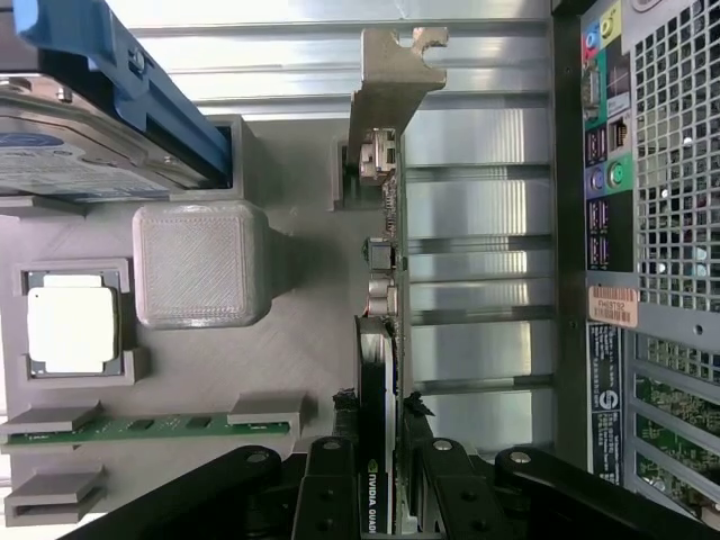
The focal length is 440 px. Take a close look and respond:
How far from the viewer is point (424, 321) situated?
0.824ft

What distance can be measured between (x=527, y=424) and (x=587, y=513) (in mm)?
183

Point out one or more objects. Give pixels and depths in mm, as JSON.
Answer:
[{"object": "green memory stick", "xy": [147, 428], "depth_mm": 223}, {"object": "graphics card", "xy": [380, 360], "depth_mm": 138}, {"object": "processor chip", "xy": [73, 326], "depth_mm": 218}, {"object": "metal bracket", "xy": [389, 80], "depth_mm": 108}]

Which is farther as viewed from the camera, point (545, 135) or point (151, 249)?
point (545, 135)

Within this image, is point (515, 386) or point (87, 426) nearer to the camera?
point (87, 426)

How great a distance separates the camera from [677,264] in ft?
0.567

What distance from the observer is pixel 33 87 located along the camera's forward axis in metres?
0.090

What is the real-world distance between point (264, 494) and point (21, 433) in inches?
7.53

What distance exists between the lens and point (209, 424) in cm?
22.4

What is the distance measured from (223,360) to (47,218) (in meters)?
0.118

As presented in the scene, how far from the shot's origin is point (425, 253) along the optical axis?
0.250m

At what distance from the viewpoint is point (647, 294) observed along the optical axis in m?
0.188

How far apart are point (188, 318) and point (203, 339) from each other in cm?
15.0

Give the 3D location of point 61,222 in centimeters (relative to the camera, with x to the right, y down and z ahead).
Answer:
(-15.7, -2.8, 23.1)

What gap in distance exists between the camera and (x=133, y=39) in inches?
4.31

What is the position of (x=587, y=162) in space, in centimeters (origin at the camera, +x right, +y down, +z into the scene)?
(11.9, -5.9, 22.9)

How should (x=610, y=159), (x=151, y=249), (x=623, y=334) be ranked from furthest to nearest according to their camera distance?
1. (x=623, y=334)
2. (x=610, y=159)
3. (x=151, y=249)

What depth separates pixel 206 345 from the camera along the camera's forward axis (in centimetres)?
23.9
